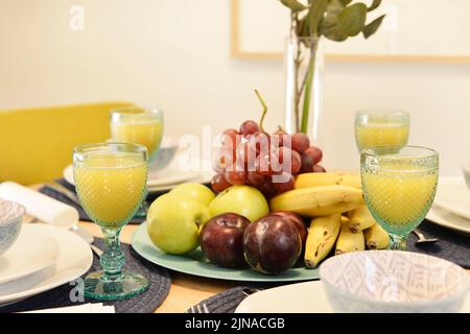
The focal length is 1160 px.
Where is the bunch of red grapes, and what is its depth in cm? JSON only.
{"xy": [263, 159], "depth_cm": 140.4}
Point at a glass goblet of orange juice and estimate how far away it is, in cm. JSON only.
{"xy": [111, 210], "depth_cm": 131.1}
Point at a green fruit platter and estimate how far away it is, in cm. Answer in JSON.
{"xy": [259, 212], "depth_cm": 140.0}
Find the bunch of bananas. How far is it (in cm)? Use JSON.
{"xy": [332, 215], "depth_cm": 138.1}
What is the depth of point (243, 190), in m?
1.408
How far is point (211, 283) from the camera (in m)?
1.320
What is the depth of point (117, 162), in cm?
133.9
